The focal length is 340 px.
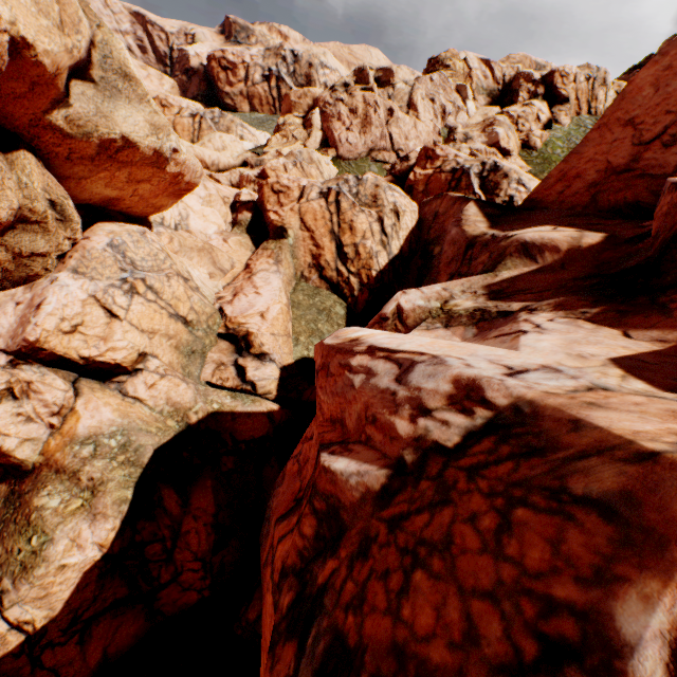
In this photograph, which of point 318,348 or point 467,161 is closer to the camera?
point 318,348

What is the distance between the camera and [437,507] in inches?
164

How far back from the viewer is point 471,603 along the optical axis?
2.95m

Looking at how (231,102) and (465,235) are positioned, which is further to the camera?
(231,102)

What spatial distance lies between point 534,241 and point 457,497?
13749 millimetres

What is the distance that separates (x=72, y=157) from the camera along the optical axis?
497 inches

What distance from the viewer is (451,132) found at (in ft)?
135

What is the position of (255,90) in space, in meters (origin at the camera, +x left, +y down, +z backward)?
(19.36, -57.85, -78.94)

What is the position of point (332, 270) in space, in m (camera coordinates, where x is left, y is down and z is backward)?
(0.40, -4.72, -23.41)

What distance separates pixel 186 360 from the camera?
1579 centimetres

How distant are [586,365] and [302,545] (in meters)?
6.22

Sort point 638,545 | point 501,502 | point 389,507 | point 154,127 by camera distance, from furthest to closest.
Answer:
1. point 154,127
2. point 389,507
3. point 501,502
4. point 638,545

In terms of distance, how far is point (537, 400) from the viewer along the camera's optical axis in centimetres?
489

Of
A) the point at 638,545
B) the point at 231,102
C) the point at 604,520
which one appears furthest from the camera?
the point at 231,102

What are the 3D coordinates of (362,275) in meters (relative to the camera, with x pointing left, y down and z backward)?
(-1.63, -4.30, -23.14)

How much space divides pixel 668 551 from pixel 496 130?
1852 inches

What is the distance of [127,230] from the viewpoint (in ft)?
49.0

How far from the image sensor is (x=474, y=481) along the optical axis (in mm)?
4141

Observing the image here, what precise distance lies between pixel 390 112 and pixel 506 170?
1536 cm

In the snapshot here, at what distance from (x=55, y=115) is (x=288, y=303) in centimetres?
1300

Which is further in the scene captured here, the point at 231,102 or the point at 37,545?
the point at 231,102

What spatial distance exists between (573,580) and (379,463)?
10.8 feet

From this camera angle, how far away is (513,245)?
48.1ft
